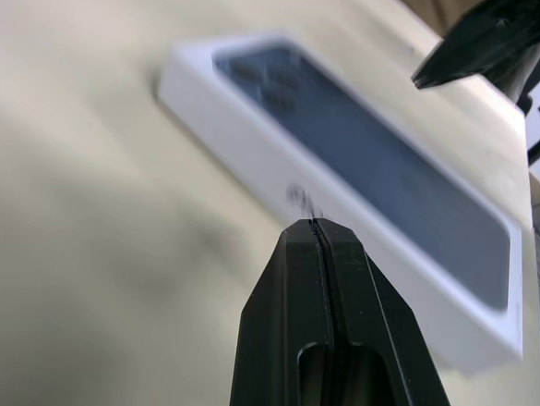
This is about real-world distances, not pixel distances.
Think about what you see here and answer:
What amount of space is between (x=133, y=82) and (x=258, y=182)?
0.247 feet

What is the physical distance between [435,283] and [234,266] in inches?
2.74

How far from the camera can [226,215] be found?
5.82 inches

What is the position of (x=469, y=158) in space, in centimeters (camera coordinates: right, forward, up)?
(18.8, 33.5, 4.2)

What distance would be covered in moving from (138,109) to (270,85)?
58 mm

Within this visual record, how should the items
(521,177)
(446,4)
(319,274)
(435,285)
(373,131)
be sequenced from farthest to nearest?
(446,4) > (521,177) > (373,131) > (435,285) > (319,274)

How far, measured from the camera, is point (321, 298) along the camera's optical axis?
2.51 inches

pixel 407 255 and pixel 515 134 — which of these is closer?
pixel 407 255

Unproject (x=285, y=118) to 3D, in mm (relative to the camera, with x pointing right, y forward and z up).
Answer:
(6, 143, 33)

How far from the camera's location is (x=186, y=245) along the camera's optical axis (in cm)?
13.0

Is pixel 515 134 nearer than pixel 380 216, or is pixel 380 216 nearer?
pixel 380 216

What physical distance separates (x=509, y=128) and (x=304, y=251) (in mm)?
518

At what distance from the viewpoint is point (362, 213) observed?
0.123m

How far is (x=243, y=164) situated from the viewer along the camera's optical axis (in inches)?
6.04

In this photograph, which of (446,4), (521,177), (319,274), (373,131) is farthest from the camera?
(446,4)

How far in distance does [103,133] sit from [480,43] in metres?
0.181

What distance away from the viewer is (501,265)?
0.484 feet

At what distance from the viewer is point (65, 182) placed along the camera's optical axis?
124 mm

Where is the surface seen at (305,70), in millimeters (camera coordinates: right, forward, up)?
(18, 183, 67)

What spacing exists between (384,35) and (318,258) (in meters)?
0.428

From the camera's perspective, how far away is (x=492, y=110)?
483mm

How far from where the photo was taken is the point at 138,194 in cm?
13.4
